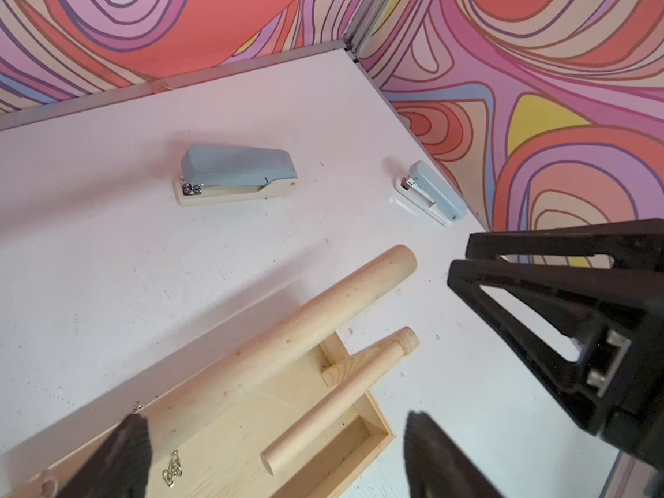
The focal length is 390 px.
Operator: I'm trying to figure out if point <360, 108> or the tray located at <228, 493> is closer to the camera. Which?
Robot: The tray located at <228, 493>
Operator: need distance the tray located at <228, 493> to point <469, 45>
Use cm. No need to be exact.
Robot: 66 cm
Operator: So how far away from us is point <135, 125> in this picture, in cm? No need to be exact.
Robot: 44 cm
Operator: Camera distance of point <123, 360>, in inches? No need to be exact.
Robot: 14 in
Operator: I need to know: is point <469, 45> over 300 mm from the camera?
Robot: Yes
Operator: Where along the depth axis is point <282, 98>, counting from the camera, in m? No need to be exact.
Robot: 0.58 m
